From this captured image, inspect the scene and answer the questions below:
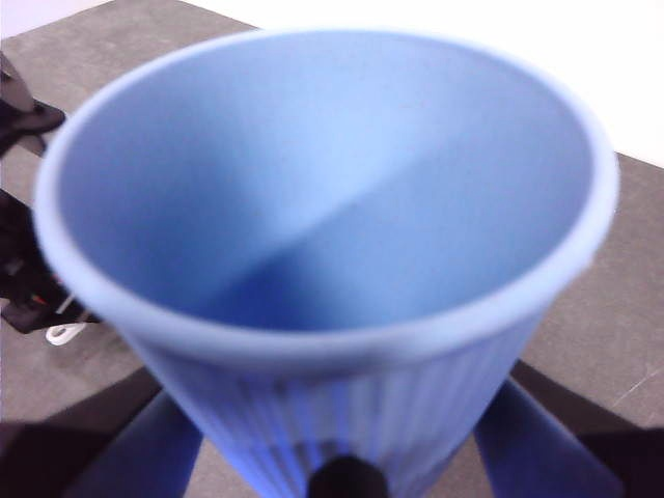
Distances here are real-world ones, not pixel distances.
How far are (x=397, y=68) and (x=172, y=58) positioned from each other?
45 mm

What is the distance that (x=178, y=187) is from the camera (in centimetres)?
9.7

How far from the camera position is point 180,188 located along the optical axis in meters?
0.098

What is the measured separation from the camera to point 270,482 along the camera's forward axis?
0.213 ft

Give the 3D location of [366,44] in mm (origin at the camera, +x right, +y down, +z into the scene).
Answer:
(6, -43, 99)

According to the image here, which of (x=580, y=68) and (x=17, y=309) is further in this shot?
(x=580, y=68)

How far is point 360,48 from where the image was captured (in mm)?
99

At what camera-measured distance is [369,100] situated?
0.105 m

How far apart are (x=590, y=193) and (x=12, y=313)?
1.318 ft

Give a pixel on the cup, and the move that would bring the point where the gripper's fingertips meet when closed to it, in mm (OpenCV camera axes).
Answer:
(332,239), offset (-2, -28, -7)

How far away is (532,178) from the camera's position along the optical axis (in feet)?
0.270

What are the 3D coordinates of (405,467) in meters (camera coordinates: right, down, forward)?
(0.010, 0.034, 0.073)

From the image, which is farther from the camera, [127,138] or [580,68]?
[580,68]

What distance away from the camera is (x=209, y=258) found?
0.110 metres

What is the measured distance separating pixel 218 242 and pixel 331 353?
0.226 ft

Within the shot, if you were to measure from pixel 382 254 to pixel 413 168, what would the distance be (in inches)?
1.04

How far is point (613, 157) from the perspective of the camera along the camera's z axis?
0.065m

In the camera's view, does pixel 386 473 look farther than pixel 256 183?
No
